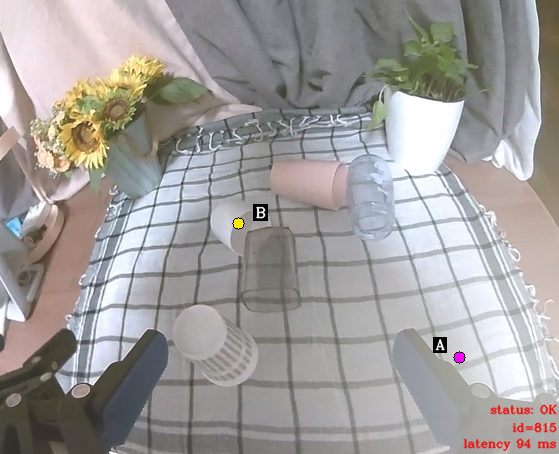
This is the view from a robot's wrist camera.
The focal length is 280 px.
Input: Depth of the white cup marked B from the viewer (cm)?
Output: 34.9 cm
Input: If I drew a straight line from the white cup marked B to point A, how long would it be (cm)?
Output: 32.0 cm
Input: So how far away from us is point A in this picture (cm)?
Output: 24.8 cm
